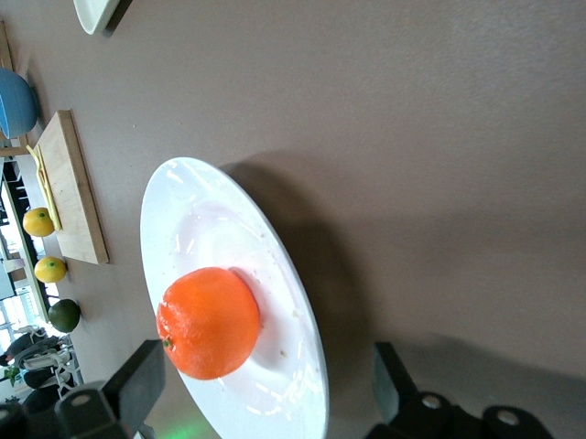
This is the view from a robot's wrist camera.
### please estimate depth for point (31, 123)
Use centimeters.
Its depth is about 67.7 cm.

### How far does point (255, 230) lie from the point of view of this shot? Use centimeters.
Around 20.6 cm.

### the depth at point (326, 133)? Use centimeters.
17.7 cm or so.

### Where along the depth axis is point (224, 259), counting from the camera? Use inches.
10.0 in or so.

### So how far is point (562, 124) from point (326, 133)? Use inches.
roughly 3.8 in

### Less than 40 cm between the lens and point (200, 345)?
yes

